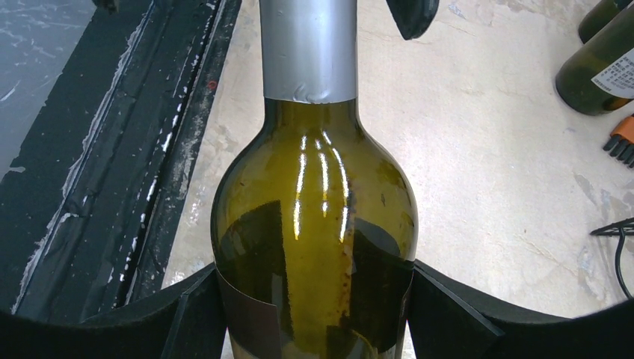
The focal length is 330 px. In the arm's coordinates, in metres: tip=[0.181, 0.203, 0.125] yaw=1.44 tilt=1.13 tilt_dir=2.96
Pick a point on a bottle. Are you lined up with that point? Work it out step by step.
Bottle: at (315, 222)
Spot straight below the gripper: (317, 263)
Error right in the image ≈ -0.007 m
Error up in the image ≈ 0.001 m
Image right, in the arm's axes = (cos(yaw), sin(yaw)) = (cos(1.44), sin(1.44)) = (0.130, 0.991)
Image up, in the arm's axes = (-sin(yaw), cos(yaw)) = (-0.991, 0.130)
Move = error right · image right + error up · image up = -0.007 · (0.130, 0.991) + 0.001 · (-0.991, 0.130) = (-0.002, -0.007) m
New position = tip + move = (0.181, 0.203) + (-0.002, -0.007) = (0.179, 0.196) m
Length of the move = √((-0.002)² + (-0.007)²) = 0.007 m
Lined up (within 0.02 m)? 0.007 < 0.02, so yes
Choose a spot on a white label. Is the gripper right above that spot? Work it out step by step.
White label: at (613, 80)
Spot straight below the gripper: (317, 263)
Error right in the image ≈ 0.291 m
Error up in the image ≈ 0.185 m
Image right, in the arm's axes = (cos(yaw), sin(yaw)) = (cos(1.44), sin(1.44)) = (0.130, 0.991)
Image up, in the arm's axes = (-sin(yaw), cos(yaw)) = (-0.991, 0.130)
Move = error right · image right + error up · image up = 0.291 · (0.130, 0.991) + 0.185 · (-0.991, 0.130) = (-0.146, 0.312) m
New position = tip + move = (0.181, 0.203) + (-0.146, 0.312) = (0.035, 0.515) m
Length of the move = √((-0.146)² + 0.312²) = 0.344 m
Lined up (within 0.02 m)? 0.344 ≥ 0.02, so no
